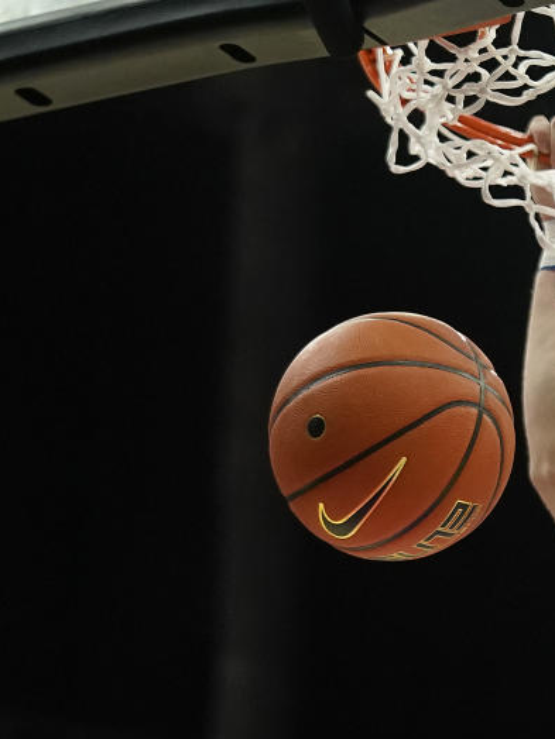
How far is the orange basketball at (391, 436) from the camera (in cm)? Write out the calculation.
Edge pixels: (391, 312), (391, 561)
True size ≈ 22.9 cm
Apparent size = 561 − 312 = 249 px
Focal length ≈ 5010 px
Depth = focal length × true size / apparent size = 5010 × 22.9 / 249 = 460.8 cm
